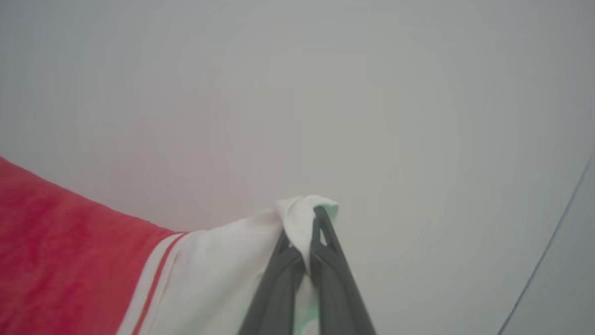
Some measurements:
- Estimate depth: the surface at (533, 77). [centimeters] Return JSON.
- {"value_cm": 30.1}
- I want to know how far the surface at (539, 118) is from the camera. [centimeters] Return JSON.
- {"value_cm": 30.3}
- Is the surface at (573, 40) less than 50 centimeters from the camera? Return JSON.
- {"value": true}
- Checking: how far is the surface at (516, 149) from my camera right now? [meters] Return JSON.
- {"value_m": 0.307}
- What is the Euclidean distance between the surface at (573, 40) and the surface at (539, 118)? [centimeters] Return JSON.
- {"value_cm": 11.1}
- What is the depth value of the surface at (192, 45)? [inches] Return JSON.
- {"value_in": 13.8}
